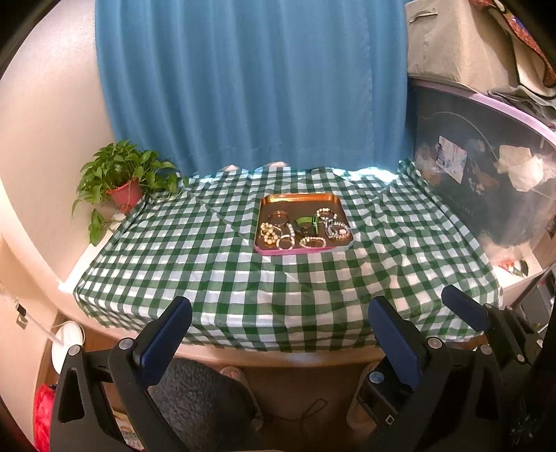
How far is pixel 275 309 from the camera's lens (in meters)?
0.403

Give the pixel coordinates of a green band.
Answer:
[305, 220]

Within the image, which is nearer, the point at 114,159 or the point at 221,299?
the point at 221,299

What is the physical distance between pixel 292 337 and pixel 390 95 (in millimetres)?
828

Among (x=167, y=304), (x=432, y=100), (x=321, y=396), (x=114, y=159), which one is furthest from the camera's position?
(x=321, y=396)

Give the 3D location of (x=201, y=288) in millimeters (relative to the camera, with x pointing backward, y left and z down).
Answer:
(-455, 176, 120)

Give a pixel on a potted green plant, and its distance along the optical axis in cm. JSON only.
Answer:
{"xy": [122, 177], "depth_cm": 63.2}

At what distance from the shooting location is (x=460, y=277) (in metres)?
0.384

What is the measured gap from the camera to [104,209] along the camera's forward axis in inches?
26.24

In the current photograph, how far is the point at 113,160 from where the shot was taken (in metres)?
0.579

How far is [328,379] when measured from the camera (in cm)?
69.1

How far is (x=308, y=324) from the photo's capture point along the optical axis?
377 millimetres

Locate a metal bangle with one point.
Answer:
(279, 218)

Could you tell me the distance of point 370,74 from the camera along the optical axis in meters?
0.538

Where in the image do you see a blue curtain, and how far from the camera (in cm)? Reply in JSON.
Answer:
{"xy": [250, 87], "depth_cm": 63.5}

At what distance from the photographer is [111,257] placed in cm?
55.1

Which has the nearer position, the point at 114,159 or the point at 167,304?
the point at 167,304

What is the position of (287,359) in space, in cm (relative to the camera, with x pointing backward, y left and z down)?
(-71.3, -3.2, 47.1)

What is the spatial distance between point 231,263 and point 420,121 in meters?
0.852

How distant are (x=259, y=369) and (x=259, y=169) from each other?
33.19 inches

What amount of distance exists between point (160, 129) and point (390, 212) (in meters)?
0.923

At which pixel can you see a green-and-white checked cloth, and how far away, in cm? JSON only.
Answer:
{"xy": [243, 278], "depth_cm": 47.2}
